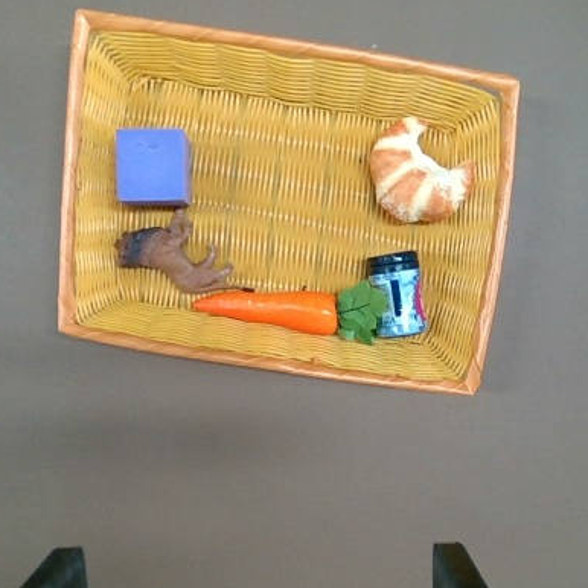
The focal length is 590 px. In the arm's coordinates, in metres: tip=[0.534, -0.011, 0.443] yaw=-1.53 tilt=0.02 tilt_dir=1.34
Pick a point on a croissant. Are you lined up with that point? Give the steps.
Croissant: pixel (416, 191)
Where the gripper would land: (294, 358)
Gap right in the image ~ 0.113 m
Gap up in the image ~ 0.152 m
Image right, in the arm's axes = (cos(yaw), sin(yaw)) = (cos(-1.53), sin(-1.53)) = (0.041, -0.999)
Image up, in the arm's axes = (-sin(yaw), cos(yaw)) = (0.999, 0.041)
Move = gap right * image right + gap up * image up = 0.113 * (0.041, -0.999) + 0.152 * (0.999, 0.041) = (0.156, -0.107) m
Target = tip + move = (0.534, -0.011) + (0.156, -0.107) = (0.690, -0.118) m
Distance to move = sqrt(0.156**2 + (-0.107)**2) = 0.189 m
Lined up (within 0.02 m)? 0.189 >= 0.02, so no
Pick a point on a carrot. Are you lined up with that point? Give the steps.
Carrot: pixel (308, 313)
Where the gripper would land: (294, 358)
Gap right in the image ~ 0.013 m
Gap up in the image ~ 0.041 m
Image right, in the arm's axes = (cos(yaw), sin(yaw)) = (cos(-1.53), sin(-1.53)) = (0.041, -0.999)
Image up, in the arm's axes = (-sin(yaw), cos(yaw)) = (0.999, 0.041)
Move = gap right * image right + gap up * image up = 0.013 * (0.041, -0.999) + 0.041 * (0.999, 0.041) = (0.041, -0.011) m
Target = tip + move = (0.534, -0.011) + (0.041, -0.011) = (0.575, -0.022) m
Distance to move = sqrt(0.041**2 + (-0.011)**2) = 0.042 m
Lined up (within 0.02 m)? 0.042 >= 0.02, so no
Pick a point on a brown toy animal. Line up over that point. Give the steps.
Brown toy animal: pixel (150, 246)
Where the gripper would land: (294, 358)
Gap right in the image ~ -0.136 m
Gap up in the image ~ 0.106 m
Image right, in the arm's axes = (cos(yaw), sin(yaw)) = (cos(-1.53), sin(-1.53)) = (0.041, -0.999)
Image up, in the arm's axes = (-sin(yaw), cos(yaw)) = (0.999, 0.041)
Move = gap right * image right + gap up * image up = -0.136 * (0.041, -0.999) + 0.106 * (0.999, 0.041) = (0.100, 0.140) m
Target = tip + move = (0.534, -0.011) + (0.100, 0.140) = (0.634, 0.129) m
Distance to move = sqrt(0.100**2 + 0.140**2) = 0.172 m
Lined up before the move (within 0.02 m)? 0.172 >= 0.02, so no
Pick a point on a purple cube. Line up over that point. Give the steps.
Purple cube: pixel (153, 154)
Where the gripper would land: (294, 358)
Gap right in the image ~ -0.123 m
Gap up in the image ~ 0.184 m
Image right, in the arm's axes = (cos(yaw), sin(yaw)) = (cos(-1.53), sin(-1.53)) = (0.041, -0.999)
Image up, in the arm's axes = (-sin(yaw), cos(yaw)) = (0.999, 0.041)
Move = gap right * image right + gap up * image up = -0.123 * (0.041, -0.999) + 0.184 * (0.999, 0.041) = (0.179, 0.130) m
Target = tip + move = (0.534, -0.011) + (0.179, 0.130) = (0.713, 0.119) m
Distance to move = sqrt(0.179**2 + 0.130**2) = 0.221 m
Lined up before the move (within 0.02 m)? 0.221 >= 0.02, so no
